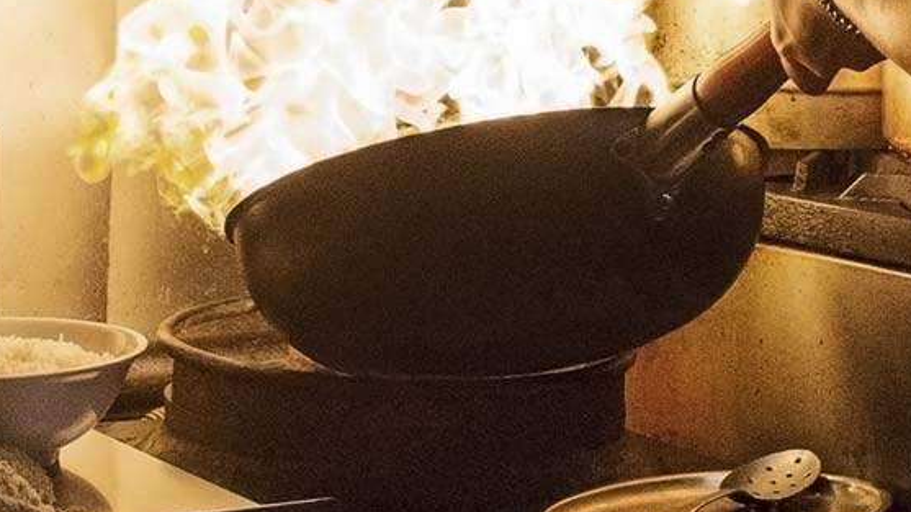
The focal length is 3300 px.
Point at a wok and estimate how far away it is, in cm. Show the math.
Location: (514, 236)
Endpoints: (252, 296), (759, 174)
Span in pixels = sqrt((759 - 252)^2 + (296 - 174)^2) = 521 px
Real span ≈ 32.9 cm
Distance = focal length * real span / span in pixels = 3300 * 32.9 / 521 = 208.4 cm
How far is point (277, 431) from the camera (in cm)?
225.7
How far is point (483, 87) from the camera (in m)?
2.512
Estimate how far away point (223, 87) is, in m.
2.520
